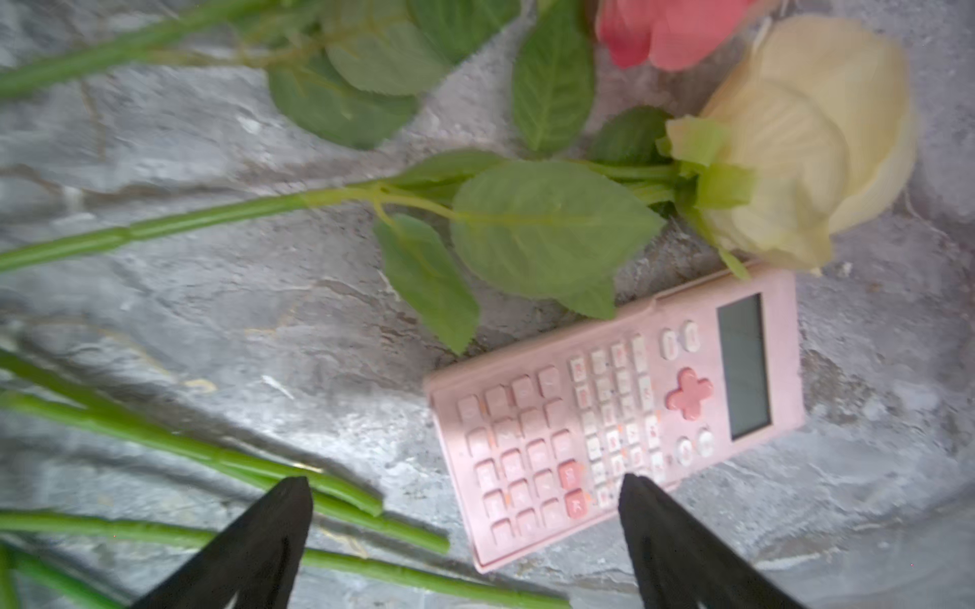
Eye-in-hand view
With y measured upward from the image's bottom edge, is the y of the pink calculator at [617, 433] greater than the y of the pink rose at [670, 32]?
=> no
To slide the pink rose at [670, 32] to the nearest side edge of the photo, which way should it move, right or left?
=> right
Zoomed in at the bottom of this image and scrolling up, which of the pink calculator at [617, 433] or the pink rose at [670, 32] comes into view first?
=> the pink calculator
